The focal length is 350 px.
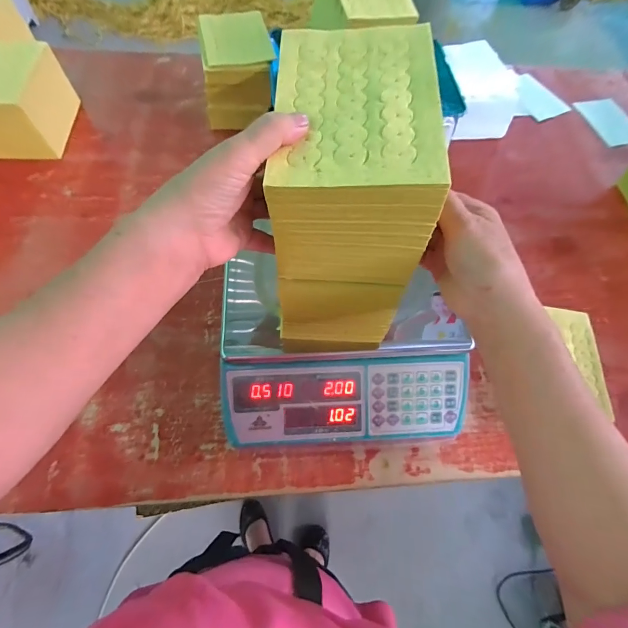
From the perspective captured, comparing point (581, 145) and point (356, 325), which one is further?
point (581, 145)

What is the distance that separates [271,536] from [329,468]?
83.0 centimetres

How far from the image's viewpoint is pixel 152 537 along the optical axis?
1.113m

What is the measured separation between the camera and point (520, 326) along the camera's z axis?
0.253 meters

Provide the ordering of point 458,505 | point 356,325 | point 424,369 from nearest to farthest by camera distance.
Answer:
point 356,325
point 424,369
point 458,505

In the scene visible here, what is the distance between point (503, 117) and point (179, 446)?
801mm

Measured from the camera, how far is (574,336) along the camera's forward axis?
0.510 metres

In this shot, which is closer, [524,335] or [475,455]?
[524,335]

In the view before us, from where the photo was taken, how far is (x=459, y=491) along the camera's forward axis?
1.233 metres

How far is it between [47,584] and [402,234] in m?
1.432

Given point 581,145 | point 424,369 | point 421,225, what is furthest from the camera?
point 581,145

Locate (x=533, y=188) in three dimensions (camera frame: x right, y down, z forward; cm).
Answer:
(39.5, -22.6, 63.7)

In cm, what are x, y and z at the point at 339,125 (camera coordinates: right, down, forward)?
(1.8, -13.1, 24.7)

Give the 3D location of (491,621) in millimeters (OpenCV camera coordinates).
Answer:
(524, 907, 1046)

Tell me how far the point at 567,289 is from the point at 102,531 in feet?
4.753

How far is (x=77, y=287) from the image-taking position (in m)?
0.207

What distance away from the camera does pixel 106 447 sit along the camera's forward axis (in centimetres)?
44.1

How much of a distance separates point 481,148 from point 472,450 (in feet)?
2.075

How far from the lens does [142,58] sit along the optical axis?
0.774m

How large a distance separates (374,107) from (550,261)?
0.469 m

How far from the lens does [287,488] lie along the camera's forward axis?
42.8cm

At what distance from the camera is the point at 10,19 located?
64.3cm

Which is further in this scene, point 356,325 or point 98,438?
point 98,438
